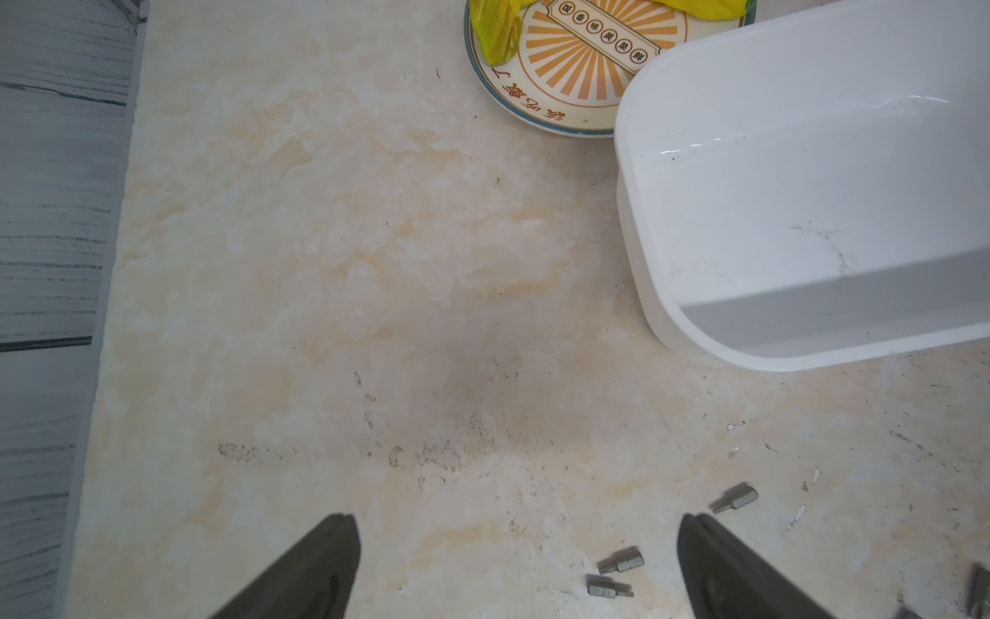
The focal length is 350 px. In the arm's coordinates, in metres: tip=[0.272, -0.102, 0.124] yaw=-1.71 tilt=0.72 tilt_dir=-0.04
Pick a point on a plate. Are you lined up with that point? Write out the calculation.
Plate: pixel (589, 44)
Spot straight below the gripper: (522, 463)
Error right in the picture ≈ 0.056 m
Error up in the picture ≈ 0.276 m
Picture right, in the arm's axes = (cos(yaw), sin(yaw)) = (cos(-1.71), sin(-1.71)) = (-0.139, -0.990)
Picture up, in the arm's axes = (-sin(yaw), cos(yaw)) = (0.990, -0.139)
Move = error right × picture right + error up × picture up = 0.056 × (-0.139, -0.990) + 0.276 × (0.990, -0.139) = (0.265, -0.094) m
Goal = tip + move = (0.272, -0.102) + (0.265, -0.094) = (0.537, -0.196) m
Length of the move = √(0.265² + (-0.094)²) = 0.281 m
Lined up (within 0.02 m)? 0.281 ≥ 0.02, so no
